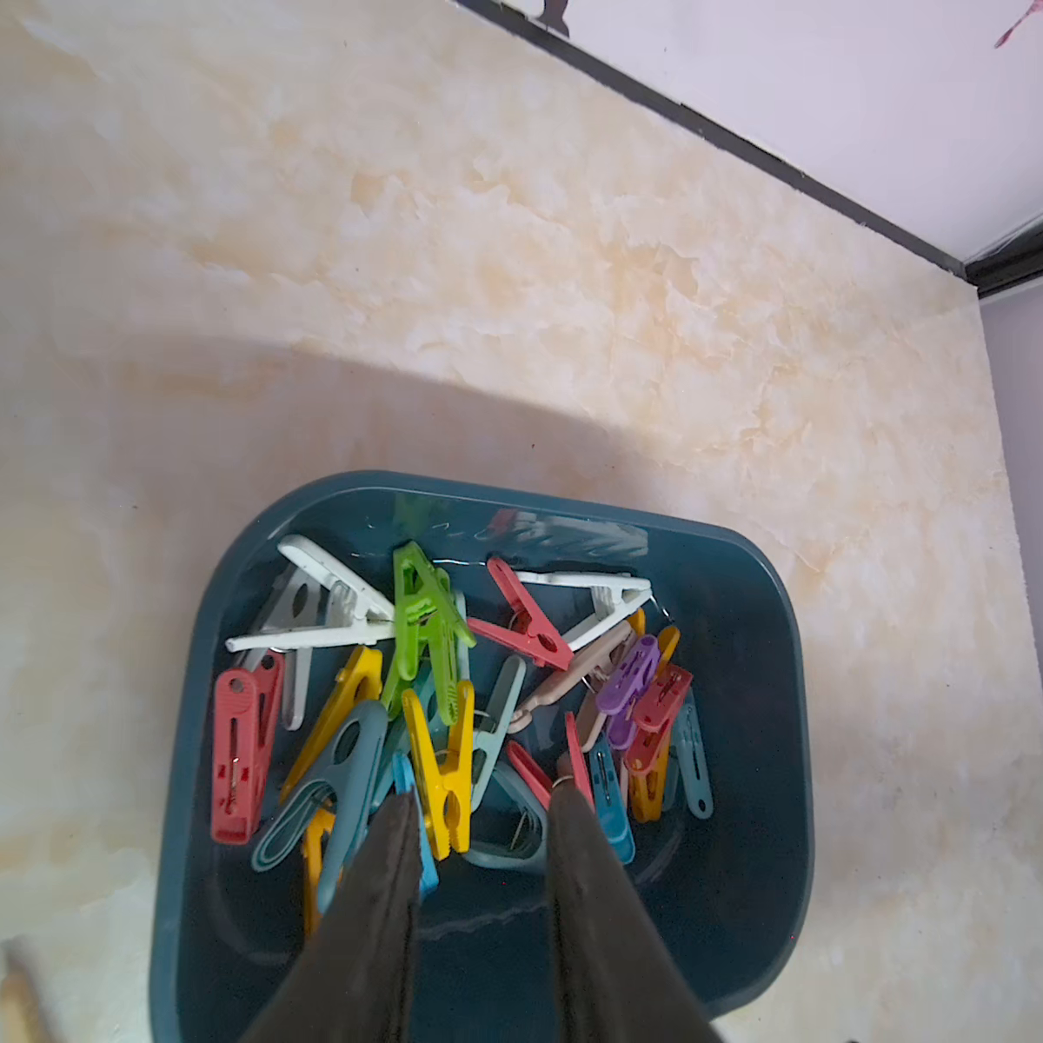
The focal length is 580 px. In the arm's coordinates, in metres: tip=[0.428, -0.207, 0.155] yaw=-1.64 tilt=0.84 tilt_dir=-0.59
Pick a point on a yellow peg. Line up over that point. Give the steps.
Yellow peg: pixel (441, 767)
Going straight down, the gripper lands at: (290, 735)
Gap right in the image ≈ 0.051 m
Gap up in the image ≈ -0.012 m
Image right, in the arm's axes = (cos(yaw), sin(yaw)) = (cos(-1.64), sin(-1.64)) = (-0.069, -0.998)
Image up, in the arm's axes = (-sin(yaw), cos(yaw)) = (0.998, -0.069)
Move = gap right × image right + gap up × image up = 0.051 × (-0.069, -0.998) + (-0.012) × (0.998, -0.069) = (-0.015, -0.050) m
Target = tip + move = (0.428, -0.207) + (-0.015, -0.050) = (0.413, -0.257) m
Length of the move = √((-0.015)² + (-0.050)²) = 0.052 m
Lined up already (within 0.02 m)? 0.052 ≥ 0.02, so no
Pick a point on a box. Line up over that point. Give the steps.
Box: pixel (762, 723)
Going straight down, the gripper lands at: (290, 735)
Gap right in the image ≈ 0.203 m
Gap up in the image ≈ -0.004 m
Image right, in the arm's axes = (cos(yaw), sin(yaw)) = (cos(-1.64), sin(-1.64)) = (-0.069, -0.998)
Image up, in the arm's axes = (-sin(yaw), cos(yaw)) = (0.998, -0.069)
Move = gap right × image right + gap up × image up = 0.203 × (-0.069, -0.998) + (-0.004) × (0.998, -0.069) = (-0.018, -0.202) m
Target = tip + move = (0.428, -0.207) + (-0.018, -0.202) = (0.410, -0.409) m
Length of the move = √((-0.018)² + (-0.202)²) = 0.203 m
Lined up already (within 0.02 m)? 0.203 ≥ 0.02, so no
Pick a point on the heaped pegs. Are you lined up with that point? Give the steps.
Heaped pegs: pixel (528, 623)
Going straight down, the gripper lands at: (290, 735)
Gap right in the image ≈ 0.095 m
Gap up in the image ≈ 0.038 m
Image right, in the arm's axes = (cos(yaw), sin(yaw)) = (cos(-1.64), sin(-1.64)) = (-0.069, -0.998)
Image up, in the arm's axes = (-sin(yaw), cos(yaw)) = (0.998, -0.069)
Move = gap right × image right + gap up × image up = 0.095 × (-0.069, -0.998) + 0.038 × (0.998, -0.069) = (0.031, -0.097) m
Target = tip + move = (0.428, -0.207) + (0.031, -0.097) = (0.459, -0.304) m
Length of the move = √(0.031² + (-0.097)²) = 0.102 m
Lined up (within 0.02 m)? 0.102 ≥ 0.02, so no
